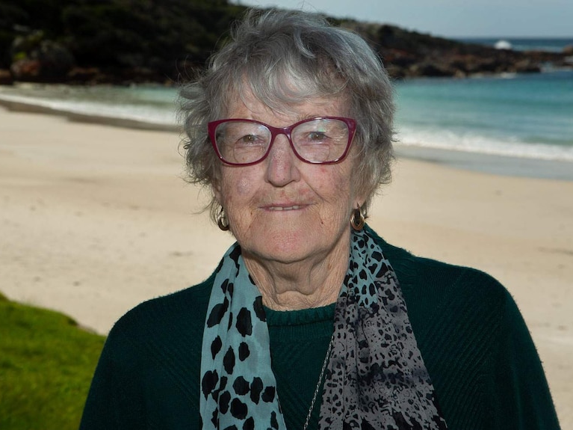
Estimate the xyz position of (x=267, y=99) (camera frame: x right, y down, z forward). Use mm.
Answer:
(-52, -322, 1963)

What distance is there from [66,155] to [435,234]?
9831 mm

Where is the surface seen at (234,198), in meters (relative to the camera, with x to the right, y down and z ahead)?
(-0.15, -0.05, 2.05)

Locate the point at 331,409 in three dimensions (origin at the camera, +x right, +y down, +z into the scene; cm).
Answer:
(12, 53, 192)

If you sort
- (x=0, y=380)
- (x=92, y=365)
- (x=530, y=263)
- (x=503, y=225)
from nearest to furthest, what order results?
(x=0, y=380), (x=92, y=365), (x=530, y=263), (x=503, y=225)

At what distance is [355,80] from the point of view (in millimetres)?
2007

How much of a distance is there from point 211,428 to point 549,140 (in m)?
22.8

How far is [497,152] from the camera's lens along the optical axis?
20.1m

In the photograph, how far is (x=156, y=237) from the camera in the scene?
32.1 feet

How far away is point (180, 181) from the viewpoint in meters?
14.7

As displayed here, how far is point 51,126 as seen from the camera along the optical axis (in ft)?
72.5

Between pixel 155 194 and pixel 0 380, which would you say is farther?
pixel 155 194

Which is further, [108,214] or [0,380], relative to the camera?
[108,214]

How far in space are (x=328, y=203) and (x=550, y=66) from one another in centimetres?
8176

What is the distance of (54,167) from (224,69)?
46.6 feet

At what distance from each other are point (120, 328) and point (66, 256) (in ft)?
22.2

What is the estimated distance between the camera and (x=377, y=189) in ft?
7.58

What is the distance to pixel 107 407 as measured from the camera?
2.07 meters

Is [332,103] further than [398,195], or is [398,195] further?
[398,195]

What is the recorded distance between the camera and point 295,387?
80.3 inches

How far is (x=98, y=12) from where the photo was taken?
65488 millimetres

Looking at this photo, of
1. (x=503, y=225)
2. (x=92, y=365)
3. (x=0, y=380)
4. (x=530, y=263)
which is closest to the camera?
(x=0, y=380)

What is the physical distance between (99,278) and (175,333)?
5.91m
